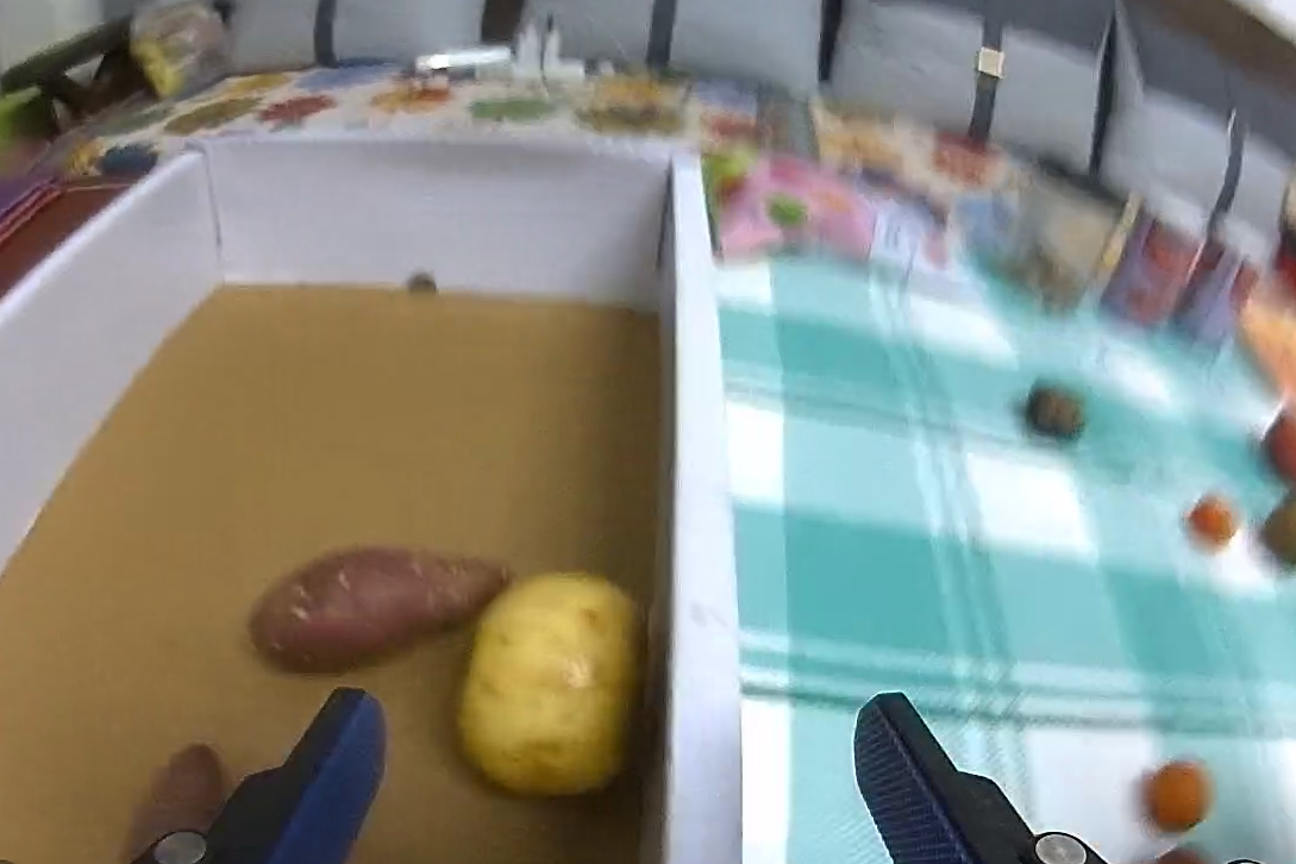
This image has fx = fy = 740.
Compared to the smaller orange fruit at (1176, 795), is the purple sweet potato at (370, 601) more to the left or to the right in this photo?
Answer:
Left.
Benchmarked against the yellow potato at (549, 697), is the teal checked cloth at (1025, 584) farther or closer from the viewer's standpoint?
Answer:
Farther.
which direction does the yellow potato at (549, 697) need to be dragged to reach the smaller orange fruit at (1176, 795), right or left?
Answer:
Right.
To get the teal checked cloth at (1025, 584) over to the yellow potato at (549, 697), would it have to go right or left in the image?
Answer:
Left.
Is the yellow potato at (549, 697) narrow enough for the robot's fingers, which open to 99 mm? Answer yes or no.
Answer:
Yes.
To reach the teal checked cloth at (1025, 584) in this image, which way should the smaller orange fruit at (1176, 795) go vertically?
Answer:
Up.
